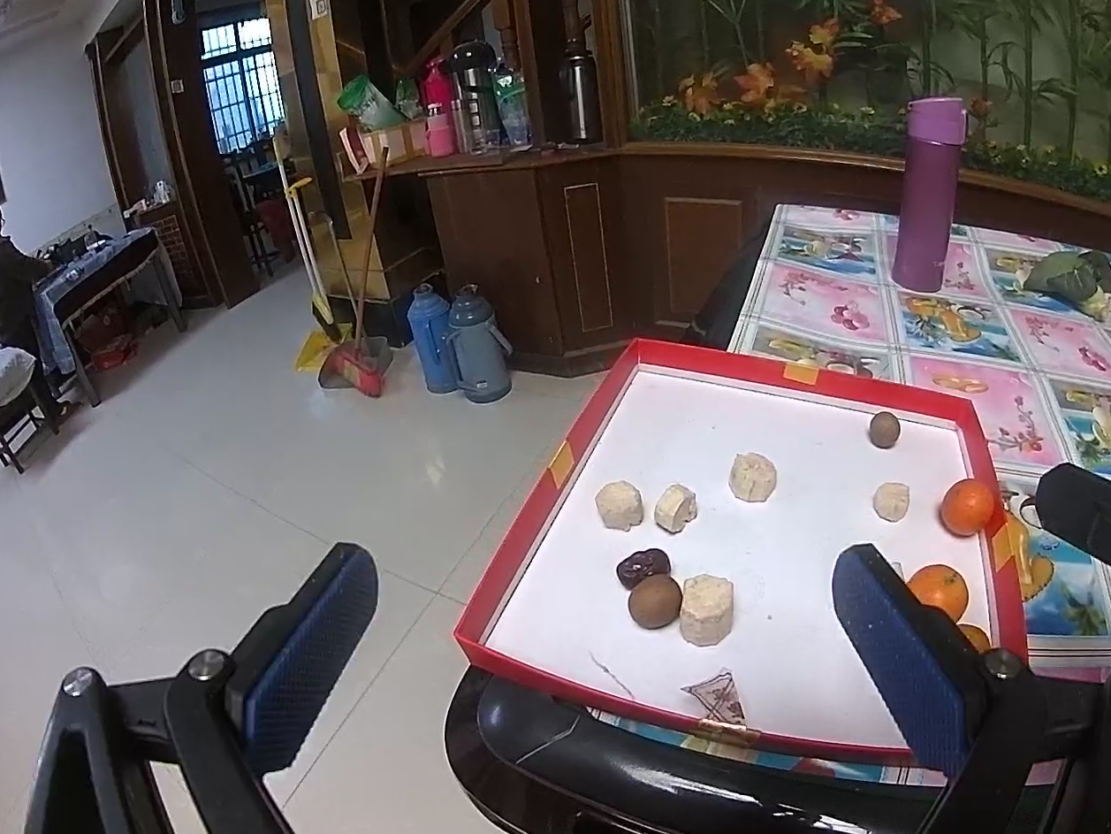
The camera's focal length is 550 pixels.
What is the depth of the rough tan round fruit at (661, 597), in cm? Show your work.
True size ≈ 2.6 cm
Endpoints: (634, 619), (678, 584)
Apparent size = √((678 - 634)² + (619 - 584)²) = 56 px
Distance = focal length · true size / apparent size = 550 · 2.6 / 56 = 25.5 cm
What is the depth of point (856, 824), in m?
0.150
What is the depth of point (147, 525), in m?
1.340
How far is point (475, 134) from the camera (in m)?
1.654
